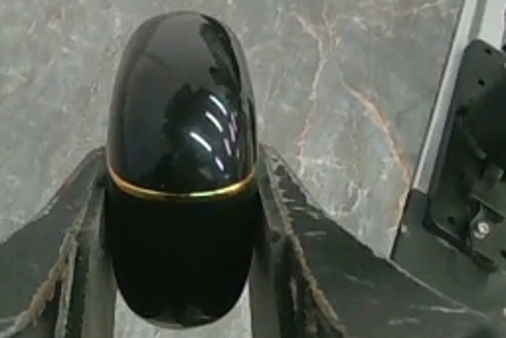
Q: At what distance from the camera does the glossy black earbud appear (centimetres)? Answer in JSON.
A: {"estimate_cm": 11.6}
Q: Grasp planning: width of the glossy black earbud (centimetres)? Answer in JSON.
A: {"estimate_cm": 2.2}
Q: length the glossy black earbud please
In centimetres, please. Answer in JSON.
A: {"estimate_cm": 5.2}
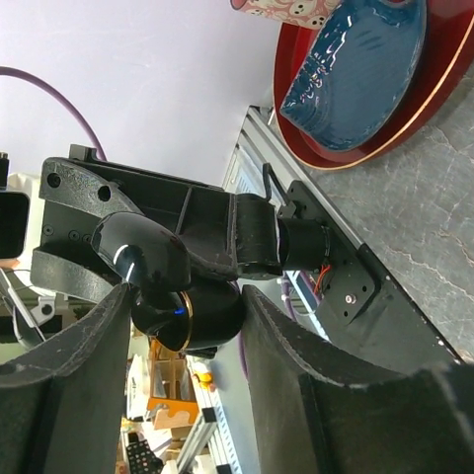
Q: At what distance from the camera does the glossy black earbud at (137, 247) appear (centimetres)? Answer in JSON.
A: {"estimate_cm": 11.7}
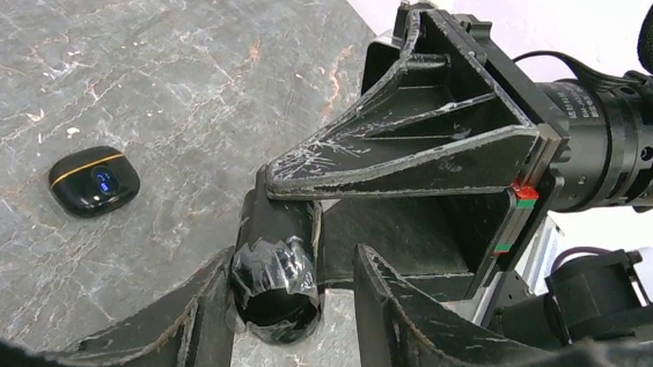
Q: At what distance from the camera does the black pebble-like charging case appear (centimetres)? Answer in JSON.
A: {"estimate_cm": 28.9}
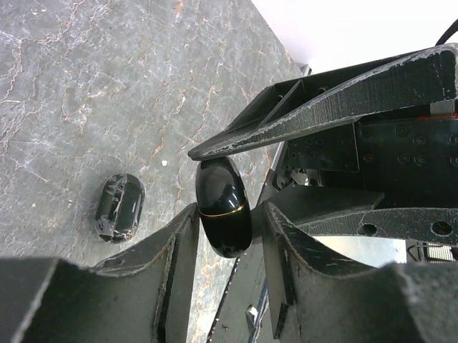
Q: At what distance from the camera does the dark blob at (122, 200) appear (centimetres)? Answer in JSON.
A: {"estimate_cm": 25.5}
